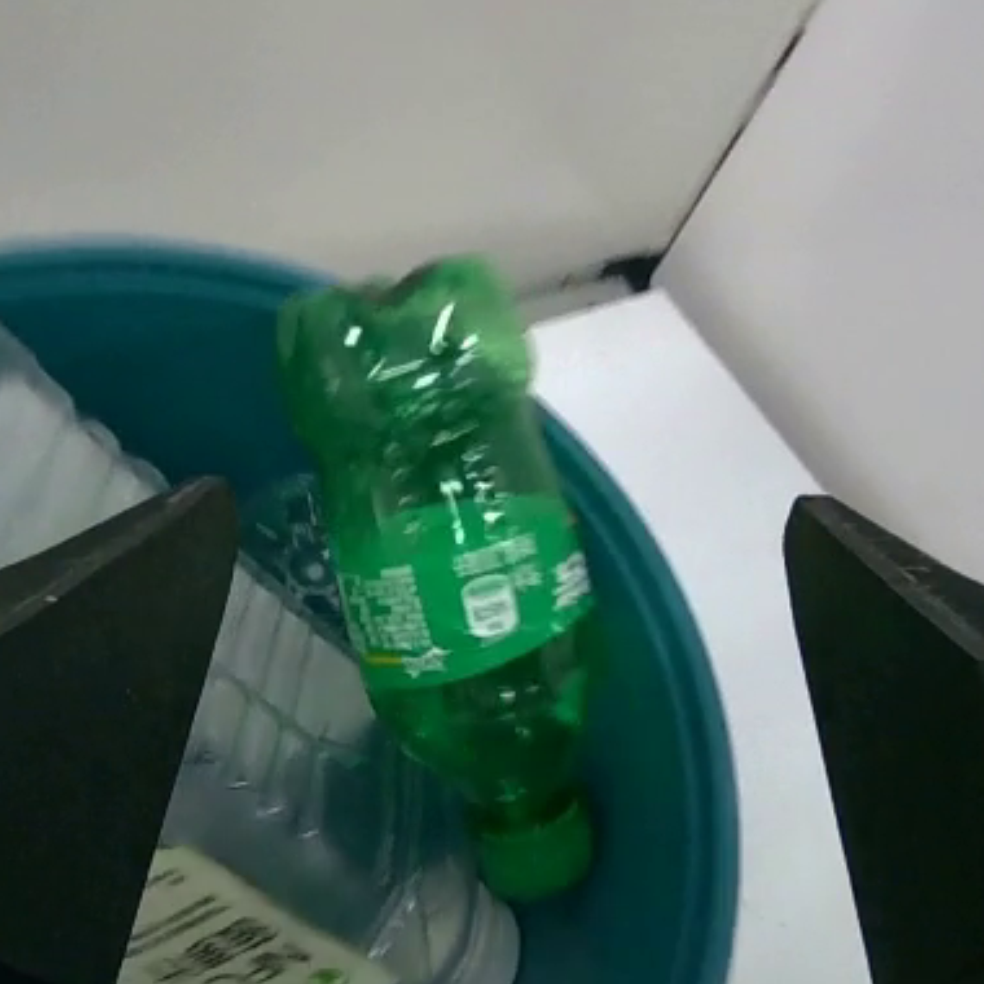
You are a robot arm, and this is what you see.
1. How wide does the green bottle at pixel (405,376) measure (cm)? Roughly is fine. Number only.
6
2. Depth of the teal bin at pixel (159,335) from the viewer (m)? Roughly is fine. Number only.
0.28
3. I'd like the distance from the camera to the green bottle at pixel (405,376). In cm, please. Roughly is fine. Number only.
23
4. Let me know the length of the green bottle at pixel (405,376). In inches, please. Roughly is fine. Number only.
6
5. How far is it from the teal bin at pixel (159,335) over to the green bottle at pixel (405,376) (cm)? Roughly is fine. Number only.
9
